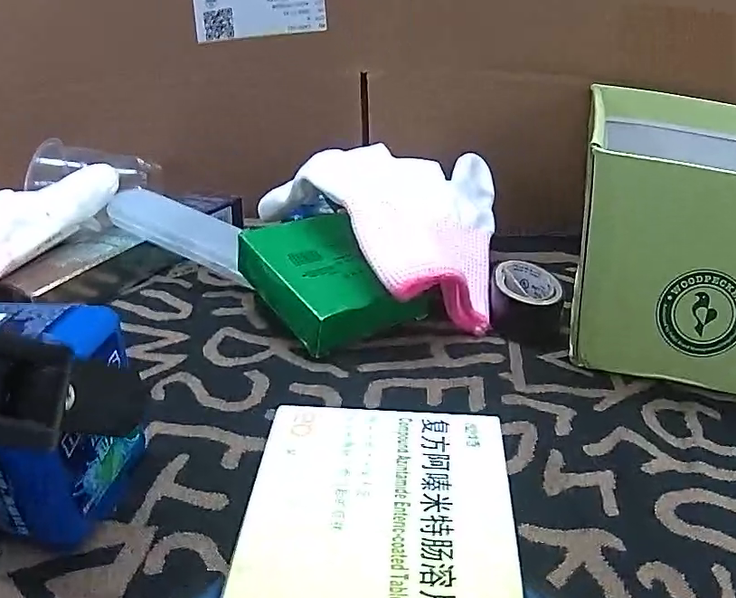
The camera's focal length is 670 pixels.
- What's the depth of the surface at (x=416, y=406) in this frame? (Unit: cm)
- Somewhere near 23.3 cm.
- Give me the depth of the surface at (x=549, y=169). (Unit: cm)
- Its depth is about 38.3 cm.
- For this image, determine the depth of the surface at (x=140, y=146). (Unit: cm)
- 42.1 cm.
- Depth of the surface at (x=72, y=504) from the viewer? (Unit: cm)
- The surface at (x=72, y=504) sits about 16.2 cm away.
- Tell me the distance from the camera to the surface at (x=385, y=207). (Unit: cm)
- About 28.1 cm from the camera.
- Tell me the distance from the camera to the surface at (x=628, y=425). (Unit: cm)
- Looks like 22.0 cm.
- Does the surface at (x=694, y=270) fall at a range of less than 9.1 cm from the camera? (yes/no)
- no
- How much is the distance from the surface at (x=628, y=425) to the surface at (x=385, y=207)? (Unit: cm)
- They're about 13.1 cm apart.
